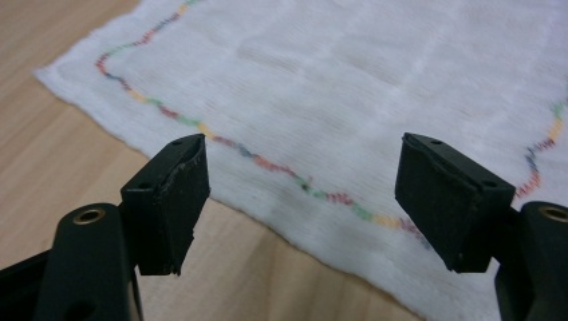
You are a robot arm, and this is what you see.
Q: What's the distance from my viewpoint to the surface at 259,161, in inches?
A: 6
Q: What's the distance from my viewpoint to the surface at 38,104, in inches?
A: 7
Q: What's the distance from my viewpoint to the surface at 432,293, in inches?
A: 5
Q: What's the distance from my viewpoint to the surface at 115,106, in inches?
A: 7
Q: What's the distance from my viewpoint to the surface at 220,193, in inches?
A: 6
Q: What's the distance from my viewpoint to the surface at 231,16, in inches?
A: 8
